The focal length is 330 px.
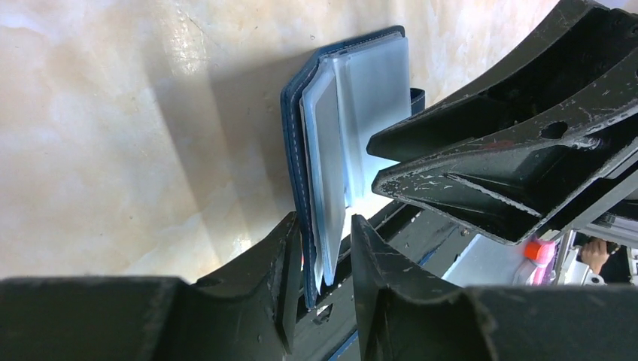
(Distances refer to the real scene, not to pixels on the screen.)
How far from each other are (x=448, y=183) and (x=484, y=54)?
227mm

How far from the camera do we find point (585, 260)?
4.044ft

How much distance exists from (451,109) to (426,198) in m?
0.050

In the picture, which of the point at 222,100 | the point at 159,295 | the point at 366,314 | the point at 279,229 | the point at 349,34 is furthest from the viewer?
the point at 349,34

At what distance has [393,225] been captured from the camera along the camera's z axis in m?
0.286

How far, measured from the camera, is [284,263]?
95 mm

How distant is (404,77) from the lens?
20.6 centimetres

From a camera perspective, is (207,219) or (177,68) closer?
(177,68)

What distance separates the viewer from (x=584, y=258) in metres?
1.243

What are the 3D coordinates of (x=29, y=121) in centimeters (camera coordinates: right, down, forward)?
(-9.1, -1.8, 10.0)

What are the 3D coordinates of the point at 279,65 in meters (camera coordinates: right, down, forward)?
(-0.022, -0.056, 0.158)

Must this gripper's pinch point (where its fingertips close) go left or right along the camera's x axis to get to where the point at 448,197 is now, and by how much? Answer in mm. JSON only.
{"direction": "right", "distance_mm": 62}

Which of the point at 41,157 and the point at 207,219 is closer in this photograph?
the point at 41,157

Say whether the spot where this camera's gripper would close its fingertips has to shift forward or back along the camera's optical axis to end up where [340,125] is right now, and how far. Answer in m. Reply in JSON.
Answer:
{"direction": "forward", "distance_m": 0.028}

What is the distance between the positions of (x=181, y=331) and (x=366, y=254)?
6.4 centimetres

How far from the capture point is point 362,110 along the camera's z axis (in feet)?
0.618

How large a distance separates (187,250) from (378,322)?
0.366ft

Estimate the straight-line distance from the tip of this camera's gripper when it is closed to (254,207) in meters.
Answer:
0.042

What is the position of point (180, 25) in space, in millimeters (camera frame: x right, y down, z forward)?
(-54, -59, 122)

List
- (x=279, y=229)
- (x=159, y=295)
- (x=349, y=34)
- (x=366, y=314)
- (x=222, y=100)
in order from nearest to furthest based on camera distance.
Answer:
(x=159, y=295) → (x=366, y=314) → (x=279, y=229) → (x=222, y=100) → (x=349, y=34)

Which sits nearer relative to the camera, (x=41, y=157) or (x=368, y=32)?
(x=41, y=157)

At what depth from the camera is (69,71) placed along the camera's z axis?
0.103m

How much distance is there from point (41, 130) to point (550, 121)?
0.184 m

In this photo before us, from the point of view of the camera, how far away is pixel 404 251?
30.3 centimetres

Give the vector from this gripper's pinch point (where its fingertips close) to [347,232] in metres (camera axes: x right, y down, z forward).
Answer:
(0.017, 0.018, 0.084)

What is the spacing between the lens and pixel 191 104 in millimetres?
133

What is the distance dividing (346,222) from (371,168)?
4.4 centimetres
